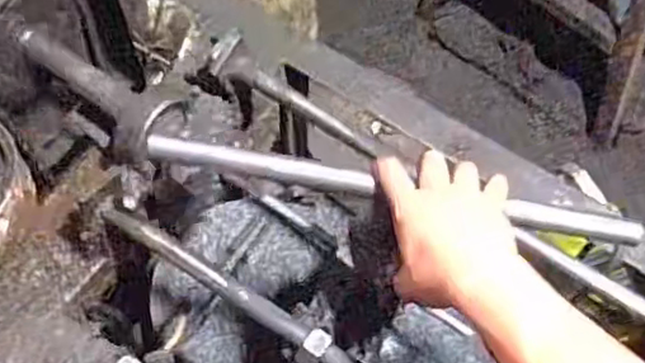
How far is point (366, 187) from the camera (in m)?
0.541
